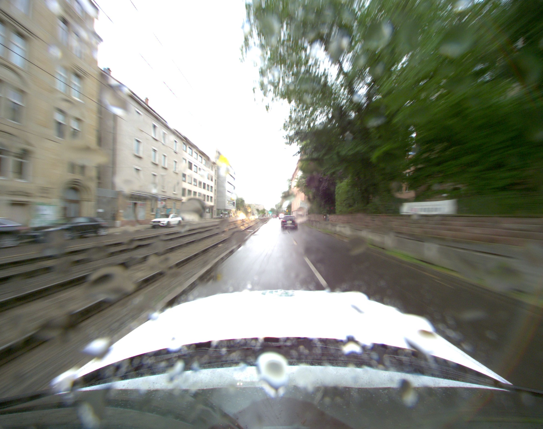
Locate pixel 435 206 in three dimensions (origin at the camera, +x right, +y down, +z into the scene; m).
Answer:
(6.75, -0.27, 8.56)

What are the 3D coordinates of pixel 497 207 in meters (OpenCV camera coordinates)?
(6.62, -0.17, 6.05)

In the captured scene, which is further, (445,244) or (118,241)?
(118,241)

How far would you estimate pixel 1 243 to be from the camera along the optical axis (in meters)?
9.36

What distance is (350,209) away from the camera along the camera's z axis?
1828 cm

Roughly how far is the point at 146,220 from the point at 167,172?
8.80 meters

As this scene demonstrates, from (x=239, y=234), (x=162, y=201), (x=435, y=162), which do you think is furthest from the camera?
(x=162, y=201)

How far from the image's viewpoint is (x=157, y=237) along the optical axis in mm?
12712

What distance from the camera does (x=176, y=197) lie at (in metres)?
33.8

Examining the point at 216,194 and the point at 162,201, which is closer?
the point at 162,201

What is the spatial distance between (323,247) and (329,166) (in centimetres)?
710

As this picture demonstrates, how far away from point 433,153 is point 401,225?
3.80m

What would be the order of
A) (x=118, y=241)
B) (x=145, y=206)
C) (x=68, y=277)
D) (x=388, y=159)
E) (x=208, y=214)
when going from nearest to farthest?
(x=68, y=277)
(x=118, y=241)
(x=388, y=159)
(x=145, y=206)
(x=208, y=214)

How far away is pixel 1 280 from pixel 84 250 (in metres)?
3.82

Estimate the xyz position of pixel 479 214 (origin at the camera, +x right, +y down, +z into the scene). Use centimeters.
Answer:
(621, 4, 619)

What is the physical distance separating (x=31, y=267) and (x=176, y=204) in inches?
1188

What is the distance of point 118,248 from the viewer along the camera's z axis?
898cm

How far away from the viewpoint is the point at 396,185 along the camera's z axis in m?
13.3

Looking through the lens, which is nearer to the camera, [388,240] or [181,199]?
[388,240]

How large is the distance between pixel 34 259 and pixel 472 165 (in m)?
14.7

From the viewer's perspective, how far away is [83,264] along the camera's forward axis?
599 centimetres

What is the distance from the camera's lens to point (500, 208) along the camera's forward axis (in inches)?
237

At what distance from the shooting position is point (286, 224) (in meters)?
21.1
